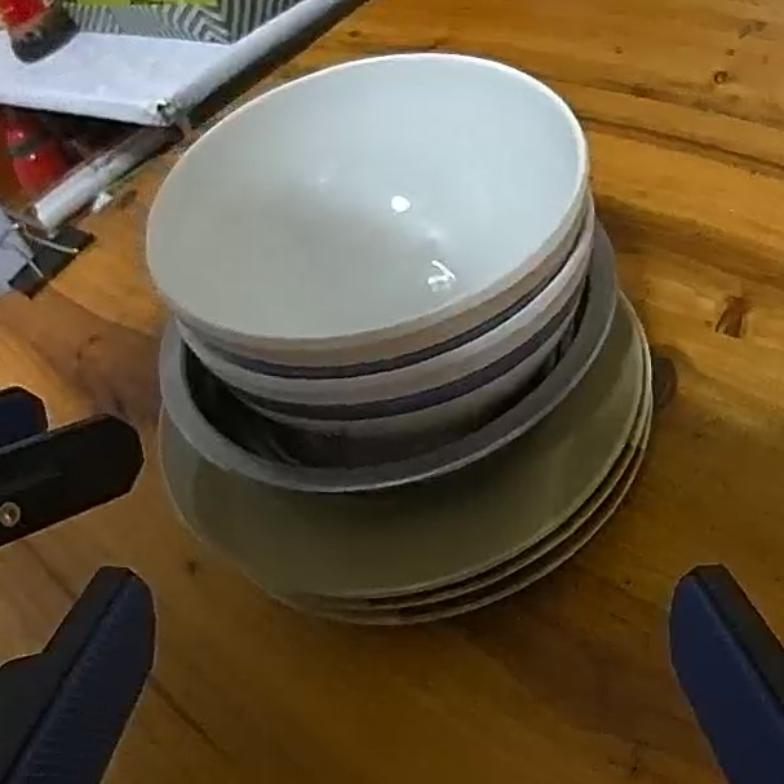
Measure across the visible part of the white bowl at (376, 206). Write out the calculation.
Actual span ≈ 10.9 cm
Edges: (156, 287), (583, 134)
Apparent span = √((583 - 156)² + (287 - 134)²) = 454 px
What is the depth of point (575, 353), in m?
0.19
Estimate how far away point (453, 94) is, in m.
0.22
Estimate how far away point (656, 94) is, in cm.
36.2
